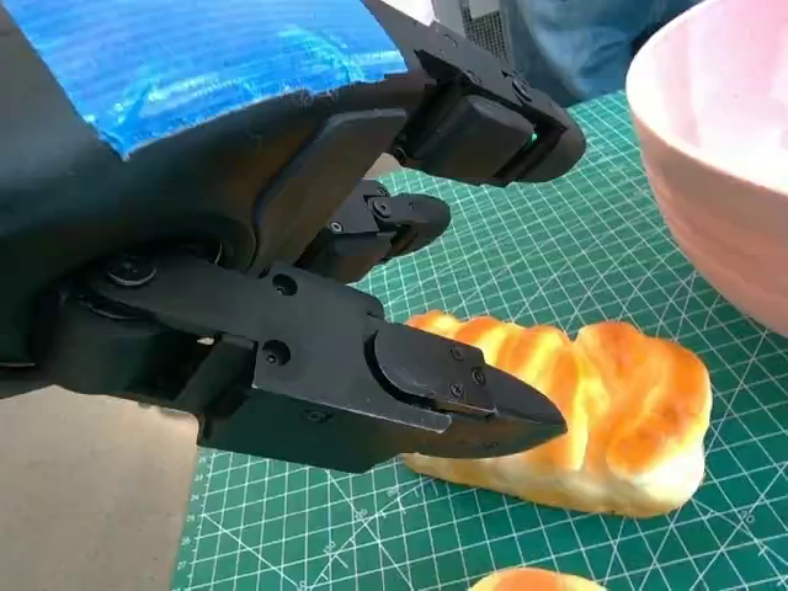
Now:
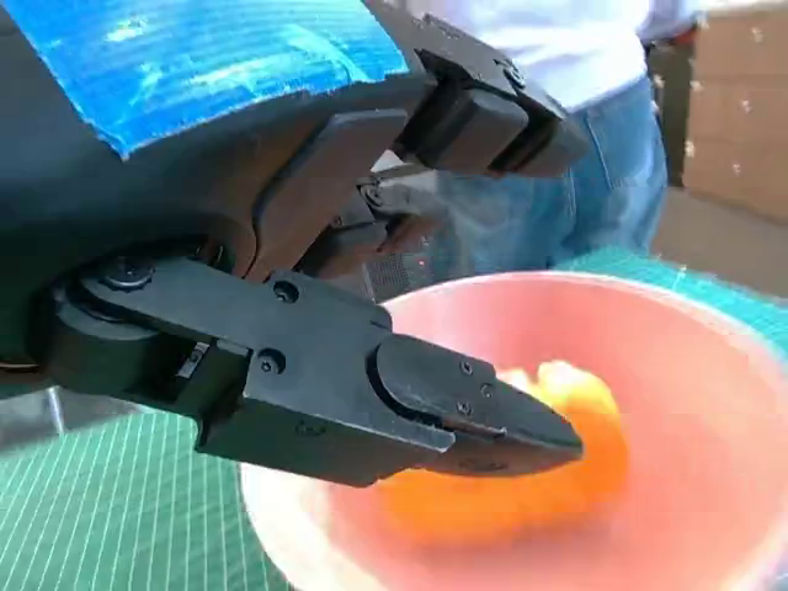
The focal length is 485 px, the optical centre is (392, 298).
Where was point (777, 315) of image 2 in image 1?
out of view
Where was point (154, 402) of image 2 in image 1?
on the gripper
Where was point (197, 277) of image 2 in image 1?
on the gripper
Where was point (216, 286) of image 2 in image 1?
on the gripper
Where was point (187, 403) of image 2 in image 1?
on the gripper
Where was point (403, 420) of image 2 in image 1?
on the gripper
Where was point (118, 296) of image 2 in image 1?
on the gripper
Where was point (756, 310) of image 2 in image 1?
out of view
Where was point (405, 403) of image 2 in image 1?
on the gripper
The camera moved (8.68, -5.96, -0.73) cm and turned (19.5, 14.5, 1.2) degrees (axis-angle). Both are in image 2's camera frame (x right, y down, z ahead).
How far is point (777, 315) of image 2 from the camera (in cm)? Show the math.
Same point in image 1: out of view, so can't triangulate
Depth ≈ 34.3 cm
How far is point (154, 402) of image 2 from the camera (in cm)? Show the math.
Same point in image 1: it moves with the camera, so can't triangulate
Depth ≈ 7.3 cm
